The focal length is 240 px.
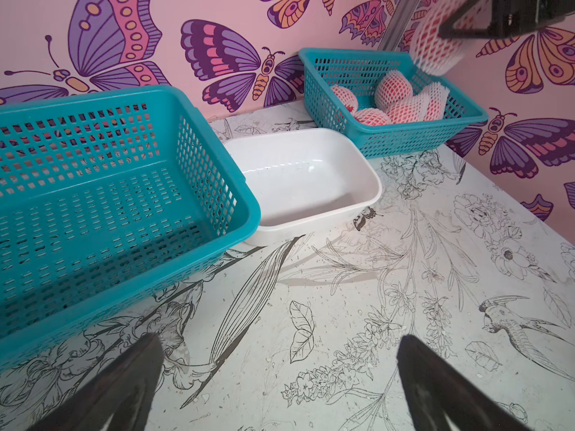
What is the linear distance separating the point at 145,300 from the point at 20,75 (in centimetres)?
31.4

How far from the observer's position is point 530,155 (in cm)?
54.8

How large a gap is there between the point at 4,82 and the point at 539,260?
2.833 ft

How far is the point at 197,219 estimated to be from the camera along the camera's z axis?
1.141 ft

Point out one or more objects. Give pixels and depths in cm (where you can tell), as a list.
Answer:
- teal basket [413,139]: 49.7 cm
- foam net [429,45]

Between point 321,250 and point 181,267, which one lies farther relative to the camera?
point 321,250

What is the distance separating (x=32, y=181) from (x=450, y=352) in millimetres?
582

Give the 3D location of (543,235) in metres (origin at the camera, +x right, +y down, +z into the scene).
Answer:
(0.511, 0.038, 0.497)

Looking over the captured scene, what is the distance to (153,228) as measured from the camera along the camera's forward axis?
12.85 inches

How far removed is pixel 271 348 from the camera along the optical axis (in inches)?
11.09

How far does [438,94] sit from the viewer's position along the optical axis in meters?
0.547

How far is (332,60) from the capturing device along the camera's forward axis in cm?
54.2

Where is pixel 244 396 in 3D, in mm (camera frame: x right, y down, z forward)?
(-45, 175, 252)

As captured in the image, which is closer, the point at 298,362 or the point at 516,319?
the point at 298,362

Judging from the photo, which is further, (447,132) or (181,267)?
(447,132)

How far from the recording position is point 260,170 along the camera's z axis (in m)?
0.422

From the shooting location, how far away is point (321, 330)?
0.305 m

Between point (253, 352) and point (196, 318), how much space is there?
75 mm
